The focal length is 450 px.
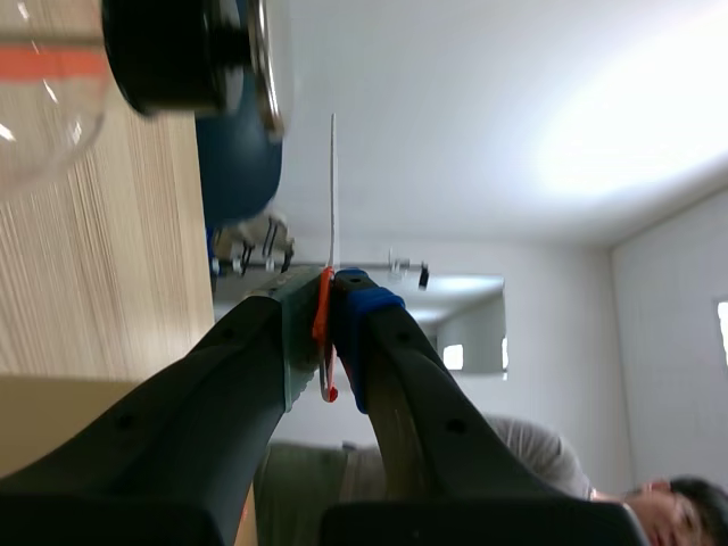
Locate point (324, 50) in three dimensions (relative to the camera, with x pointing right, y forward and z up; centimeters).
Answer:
(-12.1, 116.9, 58.1)

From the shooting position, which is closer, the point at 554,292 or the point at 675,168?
the point at 675,168

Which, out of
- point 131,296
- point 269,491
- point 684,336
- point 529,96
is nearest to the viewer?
point 131,296

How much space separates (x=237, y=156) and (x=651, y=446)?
2.46 meters

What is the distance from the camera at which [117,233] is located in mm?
323

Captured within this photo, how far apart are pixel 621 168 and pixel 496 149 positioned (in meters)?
0.53

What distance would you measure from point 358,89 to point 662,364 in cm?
191.5

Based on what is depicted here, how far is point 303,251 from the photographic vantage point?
251.8 centimetres

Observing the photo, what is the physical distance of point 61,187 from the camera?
25.9 cm

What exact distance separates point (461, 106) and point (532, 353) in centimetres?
157.6

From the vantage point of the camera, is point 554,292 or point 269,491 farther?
point 554,292

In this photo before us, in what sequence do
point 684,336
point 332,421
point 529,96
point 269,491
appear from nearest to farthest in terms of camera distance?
point 269,491
point 529,96
point 684,336
point 332,421

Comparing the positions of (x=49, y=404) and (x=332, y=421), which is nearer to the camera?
(x=49, y=404)

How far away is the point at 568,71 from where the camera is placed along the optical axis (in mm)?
1223

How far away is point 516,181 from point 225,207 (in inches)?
60.91

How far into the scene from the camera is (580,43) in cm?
112.8

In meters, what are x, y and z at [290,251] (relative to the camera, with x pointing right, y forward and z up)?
(-0.416, 2.324, 0.095)

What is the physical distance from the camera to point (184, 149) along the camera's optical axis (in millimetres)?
442

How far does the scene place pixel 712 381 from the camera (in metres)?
1.82

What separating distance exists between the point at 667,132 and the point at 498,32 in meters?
0.78

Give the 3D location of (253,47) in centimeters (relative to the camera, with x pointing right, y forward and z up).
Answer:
(-2.7, 10.2, 5.2)

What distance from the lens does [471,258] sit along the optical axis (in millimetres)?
2574

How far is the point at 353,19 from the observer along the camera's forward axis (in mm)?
1071
